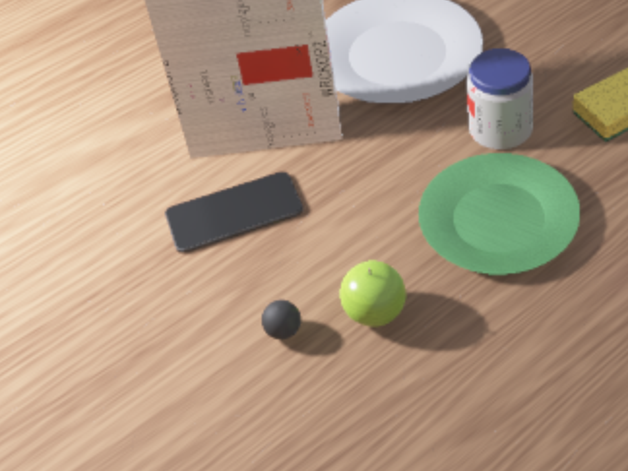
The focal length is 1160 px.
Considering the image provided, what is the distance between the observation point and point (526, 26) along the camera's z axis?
1.565 m

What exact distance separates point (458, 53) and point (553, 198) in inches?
11.40

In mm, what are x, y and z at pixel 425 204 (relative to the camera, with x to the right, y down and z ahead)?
(131, -36, 1356)

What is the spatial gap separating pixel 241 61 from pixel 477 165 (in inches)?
12.16

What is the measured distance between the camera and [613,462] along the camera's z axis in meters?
1.126

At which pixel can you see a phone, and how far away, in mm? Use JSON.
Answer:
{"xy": [233, 212], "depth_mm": 1396}

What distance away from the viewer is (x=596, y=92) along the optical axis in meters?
1.419

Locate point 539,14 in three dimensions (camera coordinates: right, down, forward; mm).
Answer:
(314, -308, 1578)

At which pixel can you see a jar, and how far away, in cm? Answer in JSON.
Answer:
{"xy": [501, 97], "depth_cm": 135.0}

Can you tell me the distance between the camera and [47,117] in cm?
156.2

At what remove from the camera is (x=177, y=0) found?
128.9 cm

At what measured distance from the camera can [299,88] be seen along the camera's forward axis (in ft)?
4.577

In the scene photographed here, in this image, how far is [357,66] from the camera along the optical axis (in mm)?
1546

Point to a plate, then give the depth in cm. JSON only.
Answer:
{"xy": [499, 214], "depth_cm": 134.5}

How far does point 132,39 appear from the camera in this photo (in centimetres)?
164.8
